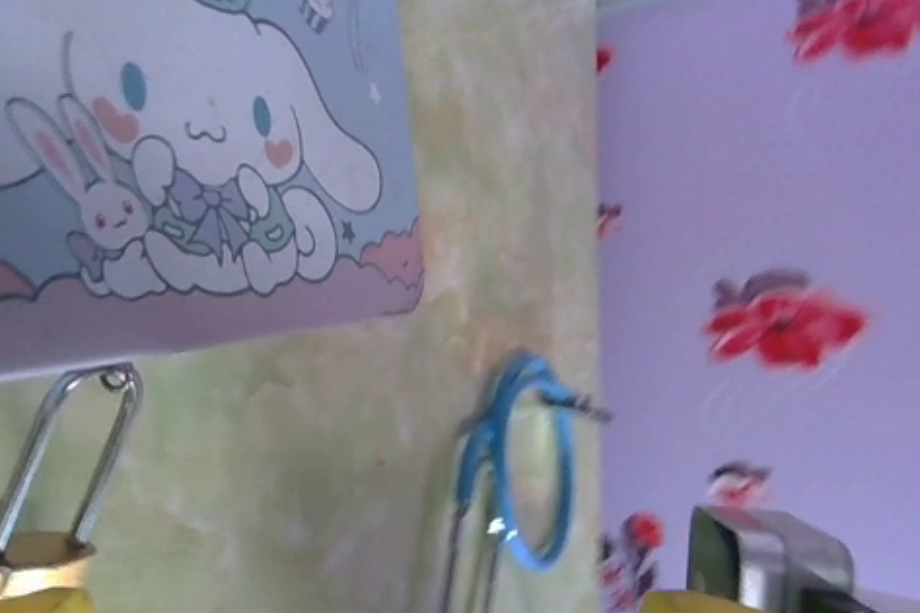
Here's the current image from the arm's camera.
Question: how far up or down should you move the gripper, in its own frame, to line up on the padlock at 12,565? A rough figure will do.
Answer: 5 centimeters down

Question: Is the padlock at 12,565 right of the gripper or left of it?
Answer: left

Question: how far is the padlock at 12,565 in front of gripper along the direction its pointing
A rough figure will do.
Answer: 5 centimeters

